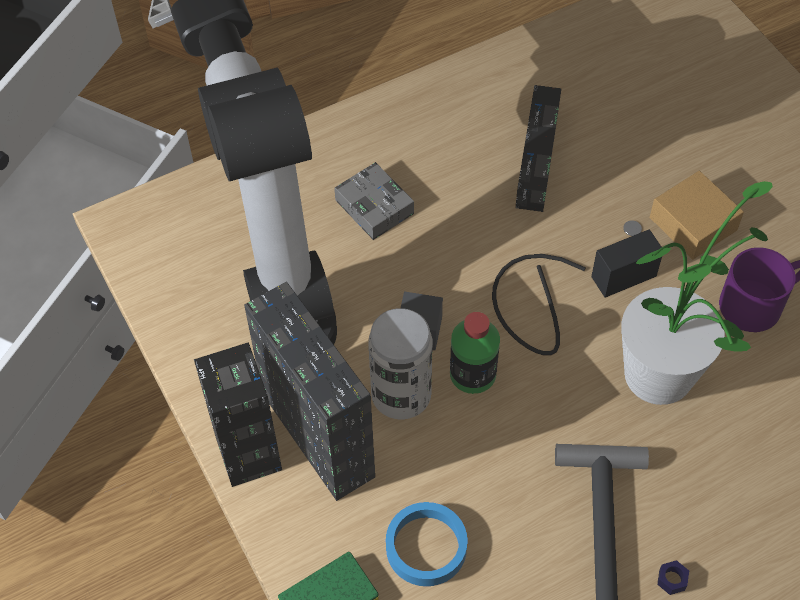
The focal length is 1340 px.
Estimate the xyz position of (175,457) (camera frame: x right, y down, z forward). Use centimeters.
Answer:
(-40.6, 28.5, 242.6)

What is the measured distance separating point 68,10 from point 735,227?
3.271 feet

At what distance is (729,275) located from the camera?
1.696 meters

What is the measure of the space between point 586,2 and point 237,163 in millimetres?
842

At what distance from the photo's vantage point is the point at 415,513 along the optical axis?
5.191 ft

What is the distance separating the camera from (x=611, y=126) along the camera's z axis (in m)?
1.914

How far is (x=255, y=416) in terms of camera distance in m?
1.497

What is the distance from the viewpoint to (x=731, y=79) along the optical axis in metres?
1.959

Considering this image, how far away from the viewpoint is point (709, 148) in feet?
6.206

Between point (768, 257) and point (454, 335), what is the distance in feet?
1.403

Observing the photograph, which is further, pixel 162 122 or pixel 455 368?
pixel 162 122

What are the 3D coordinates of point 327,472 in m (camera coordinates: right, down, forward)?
(-0.085, 0.202, 1.570)

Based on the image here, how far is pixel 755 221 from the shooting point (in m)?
1.824

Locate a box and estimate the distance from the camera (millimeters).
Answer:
(538, 148), 1835 millimeters

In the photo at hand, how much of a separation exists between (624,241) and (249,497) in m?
0.577

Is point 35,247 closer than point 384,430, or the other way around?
point 384,430

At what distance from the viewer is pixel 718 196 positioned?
1793mm

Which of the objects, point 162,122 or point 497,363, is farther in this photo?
point 162,122
